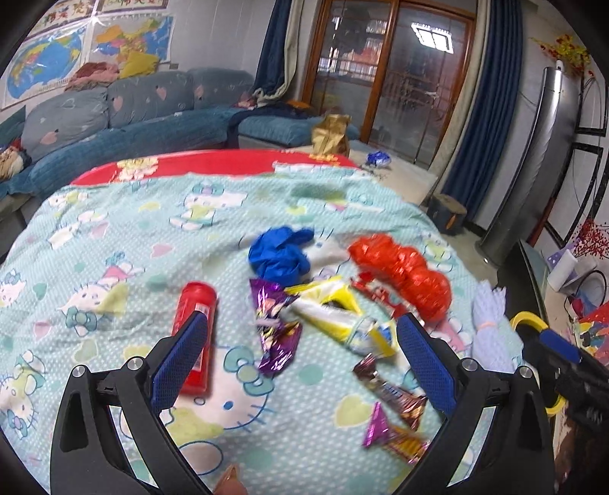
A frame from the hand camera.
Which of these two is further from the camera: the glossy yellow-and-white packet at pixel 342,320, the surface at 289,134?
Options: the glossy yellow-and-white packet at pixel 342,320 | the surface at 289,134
the surface at 289,134
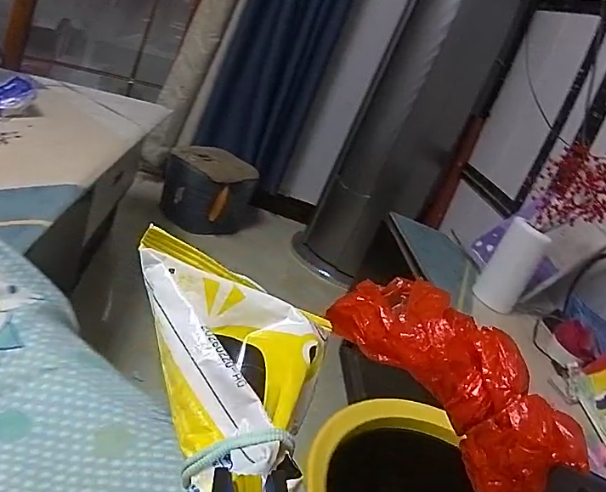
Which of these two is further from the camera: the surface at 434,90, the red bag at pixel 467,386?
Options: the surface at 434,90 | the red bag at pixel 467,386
the surface at 434,90
